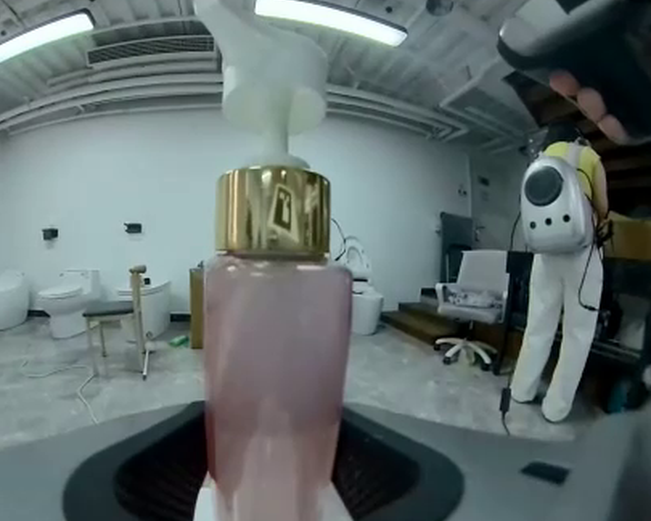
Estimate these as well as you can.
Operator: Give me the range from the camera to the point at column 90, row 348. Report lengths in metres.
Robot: Approximately 1.02 metres
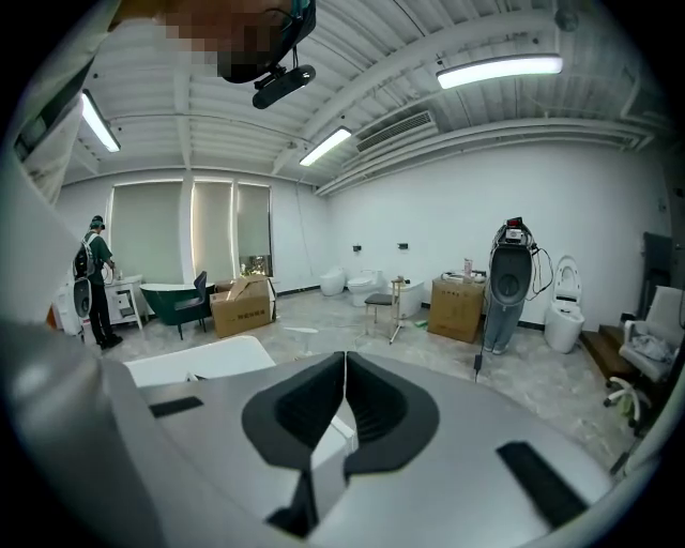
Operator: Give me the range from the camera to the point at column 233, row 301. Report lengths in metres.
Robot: Approximately 1.83 metres
